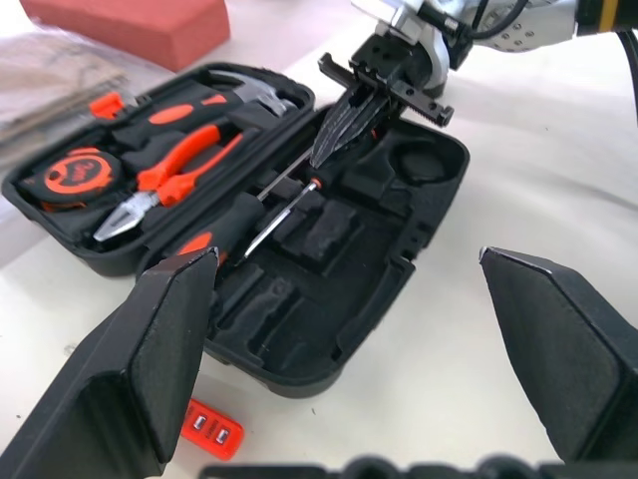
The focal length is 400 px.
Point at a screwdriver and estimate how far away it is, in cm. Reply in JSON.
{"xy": [231, 227], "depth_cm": 26.2}
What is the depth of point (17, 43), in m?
0.434
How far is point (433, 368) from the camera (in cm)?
22.8
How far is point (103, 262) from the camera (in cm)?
25.0
